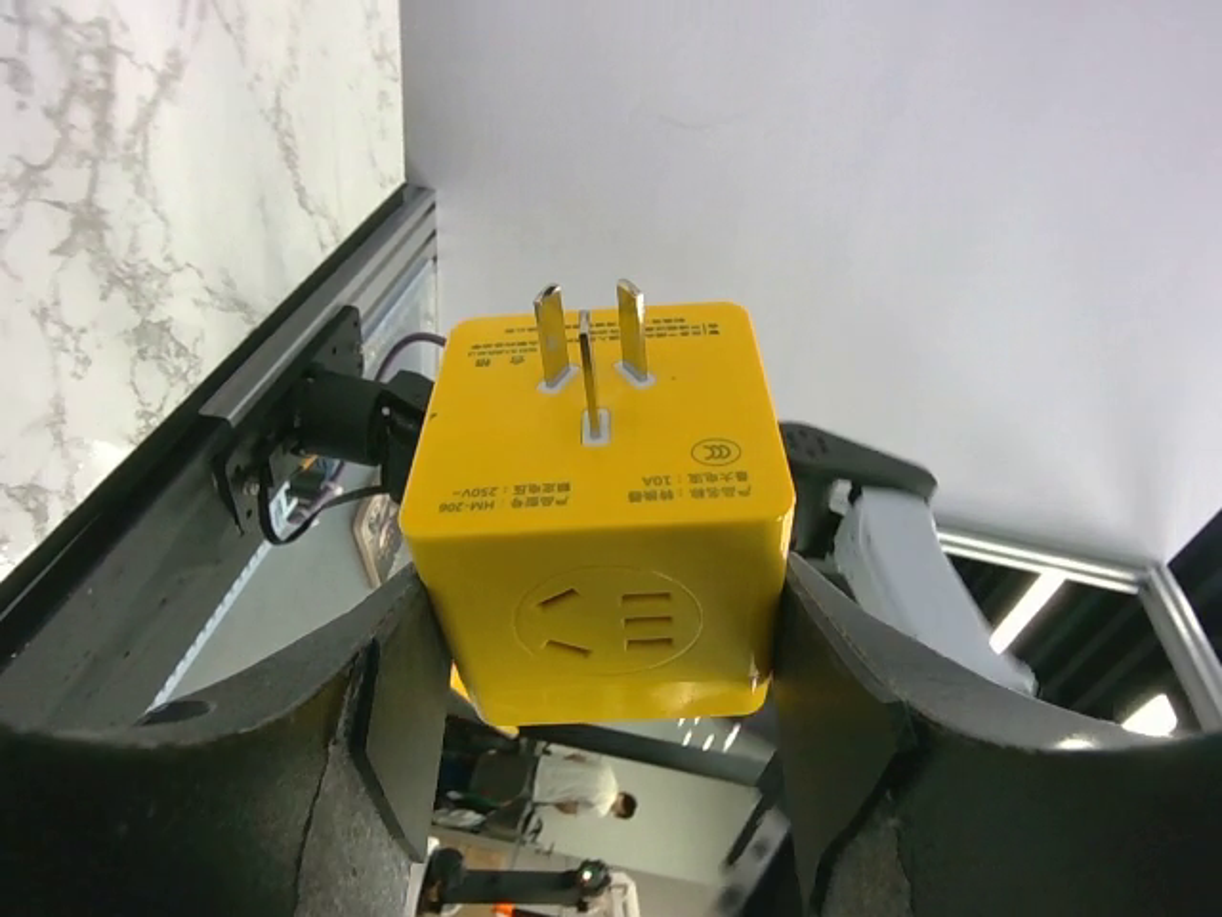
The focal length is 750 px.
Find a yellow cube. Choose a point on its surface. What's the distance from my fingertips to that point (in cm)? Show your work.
Where the fingertips would meet: pixel (613, 555), depth: about 14.9 cm
Yellow cube: pixel (596, 507), depth: about 10.9 cm
Forward = object depth - fingertip depth = 10.9 - 14.9 = -4.0 cm
Right of the fingertips: about -0.2 cm
Down from the fingertips: about -1.2 cm
Total distance = sqrt(forward^2 + right^2 + down^2) = sqrt((-4.0)^2 + (-0.2)^2 + (-1.2)^2) = 4.2 cm
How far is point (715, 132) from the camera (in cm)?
67.4
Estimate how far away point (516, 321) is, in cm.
14.4
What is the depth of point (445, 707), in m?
0.110
